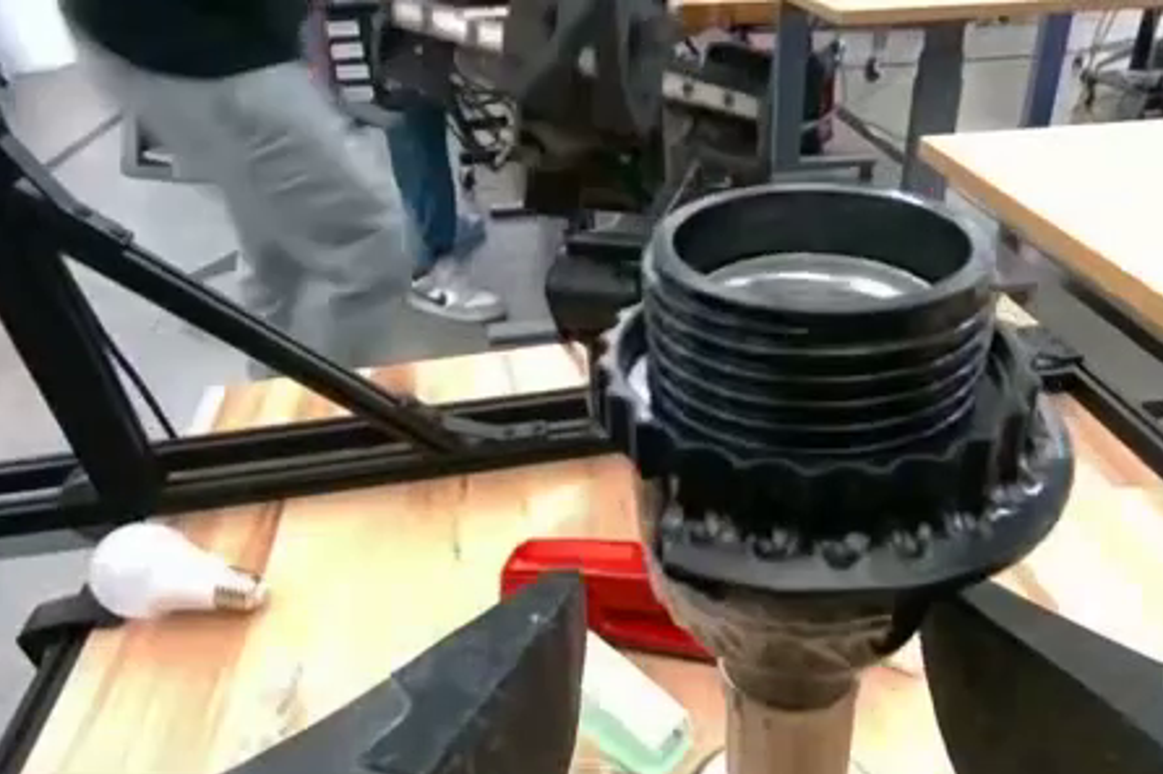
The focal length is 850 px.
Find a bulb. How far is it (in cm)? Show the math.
Position in the image: (152, 577)
Edges: (177, 532), (177, 608)
Span in pixels = 608 - 532 = 76 px
Real span: about 4.5 cm
Depth = focal length * real span / span in pixels = 850 * 4.5 / 76 = 50.3 cm
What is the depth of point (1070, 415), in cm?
64.8
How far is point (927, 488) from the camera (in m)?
0.07
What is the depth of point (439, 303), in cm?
231.9
